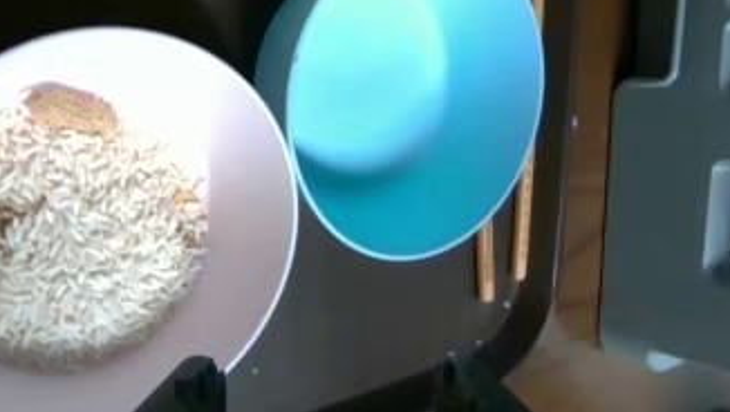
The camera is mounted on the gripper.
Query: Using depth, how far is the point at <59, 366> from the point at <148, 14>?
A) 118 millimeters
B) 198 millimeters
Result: A
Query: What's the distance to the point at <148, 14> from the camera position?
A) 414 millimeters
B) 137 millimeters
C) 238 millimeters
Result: C
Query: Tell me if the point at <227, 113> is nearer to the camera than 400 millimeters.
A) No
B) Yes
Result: B
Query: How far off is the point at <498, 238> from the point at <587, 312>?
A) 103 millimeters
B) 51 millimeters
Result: A
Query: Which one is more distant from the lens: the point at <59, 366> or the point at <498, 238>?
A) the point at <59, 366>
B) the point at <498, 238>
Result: B
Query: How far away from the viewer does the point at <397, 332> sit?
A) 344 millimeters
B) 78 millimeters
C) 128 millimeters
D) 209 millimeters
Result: A
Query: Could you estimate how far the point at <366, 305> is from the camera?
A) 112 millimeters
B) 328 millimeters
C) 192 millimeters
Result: B
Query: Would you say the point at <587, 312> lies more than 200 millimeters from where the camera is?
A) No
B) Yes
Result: B
